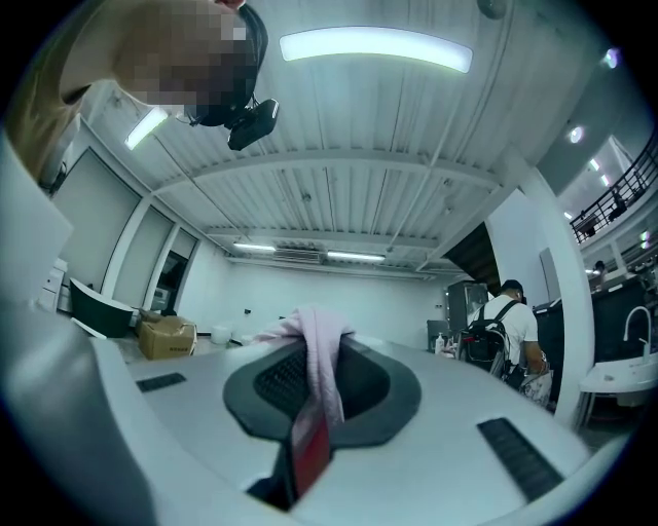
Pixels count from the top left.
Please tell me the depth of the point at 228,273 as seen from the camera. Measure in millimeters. 4494 mm.
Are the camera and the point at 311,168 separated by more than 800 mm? Yes.
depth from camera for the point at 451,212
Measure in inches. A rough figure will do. 77 in.
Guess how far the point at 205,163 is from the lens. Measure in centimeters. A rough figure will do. 165 cm.
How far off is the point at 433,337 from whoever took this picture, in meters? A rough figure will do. 3.19 m.
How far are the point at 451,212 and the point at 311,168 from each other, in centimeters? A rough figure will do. 214 cm.
